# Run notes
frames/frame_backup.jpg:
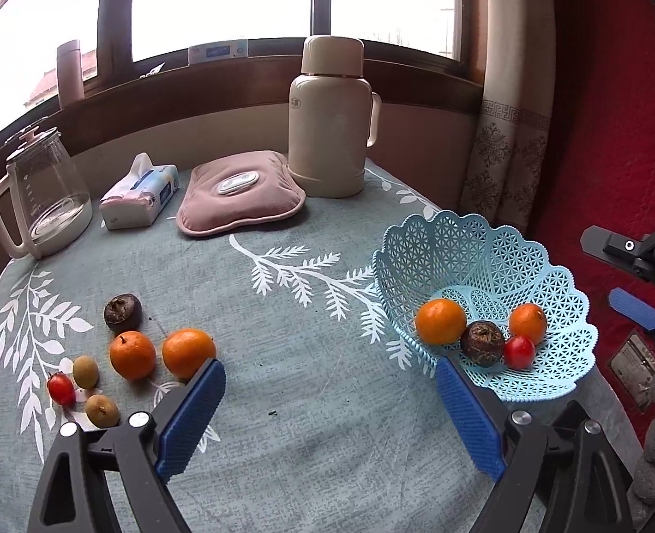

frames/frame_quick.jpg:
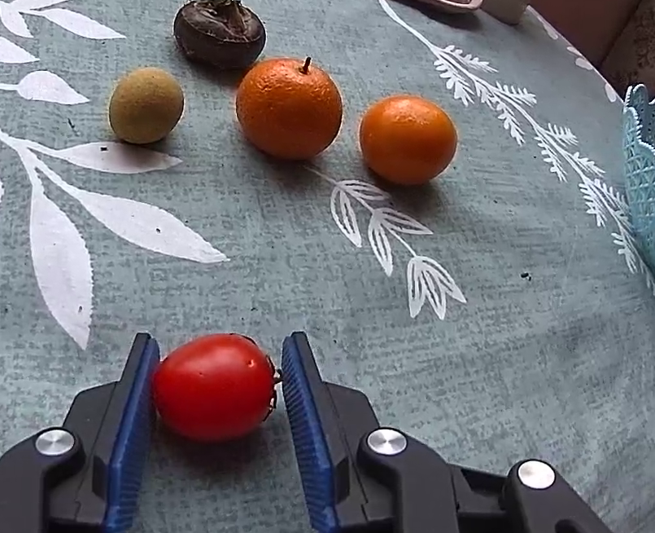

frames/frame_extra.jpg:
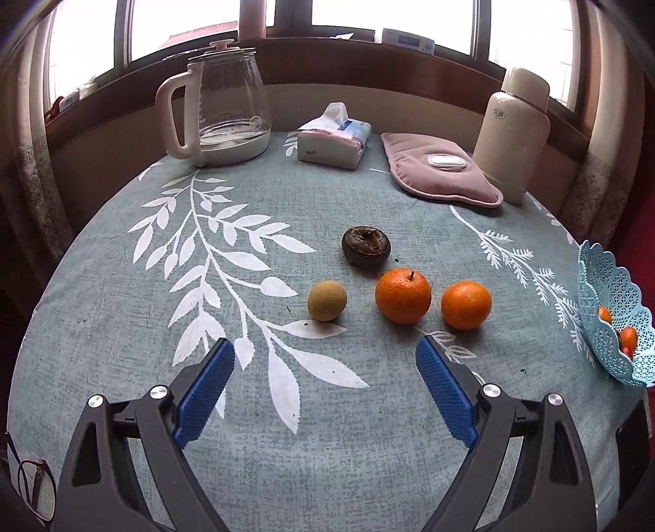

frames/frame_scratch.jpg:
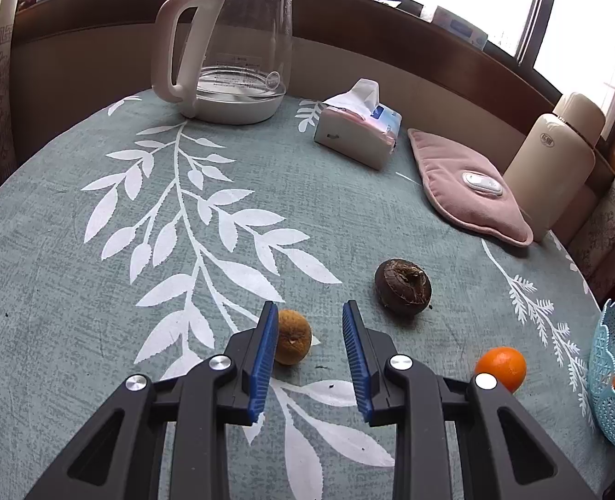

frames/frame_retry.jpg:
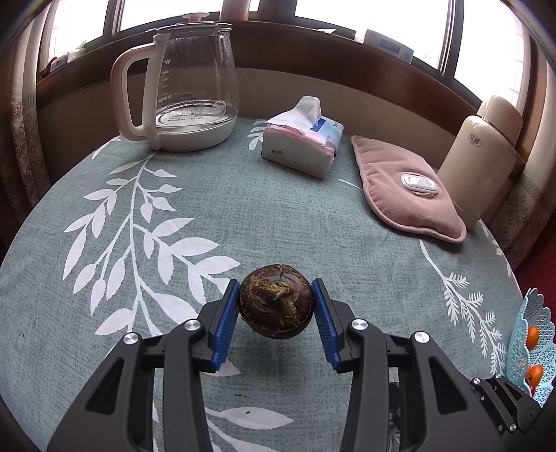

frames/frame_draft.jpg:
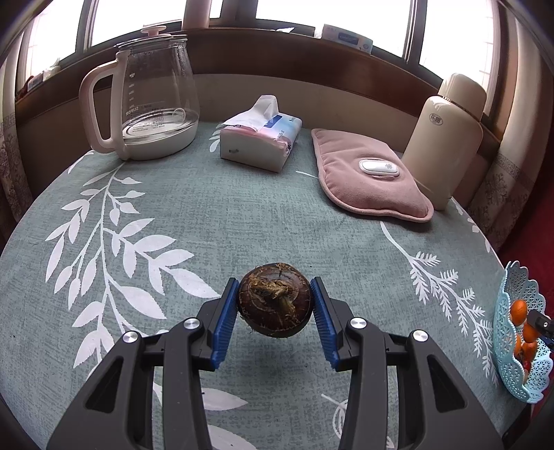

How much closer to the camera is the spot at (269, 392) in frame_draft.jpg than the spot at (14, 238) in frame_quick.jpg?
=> 0.021 m.
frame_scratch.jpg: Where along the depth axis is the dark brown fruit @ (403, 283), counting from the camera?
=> 0.175 m.
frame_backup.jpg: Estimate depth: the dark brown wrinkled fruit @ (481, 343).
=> 0.190 m.
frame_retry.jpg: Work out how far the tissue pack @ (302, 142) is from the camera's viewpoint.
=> 0.243 m.
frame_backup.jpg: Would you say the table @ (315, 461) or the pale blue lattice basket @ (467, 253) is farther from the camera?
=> The pale blue lattice basket.
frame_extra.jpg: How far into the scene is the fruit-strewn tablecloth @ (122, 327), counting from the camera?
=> 0.146 m.
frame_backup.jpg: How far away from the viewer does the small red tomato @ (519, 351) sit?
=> 0.184 m.
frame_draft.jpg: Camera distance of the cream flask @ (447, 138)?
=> 0.228 m.
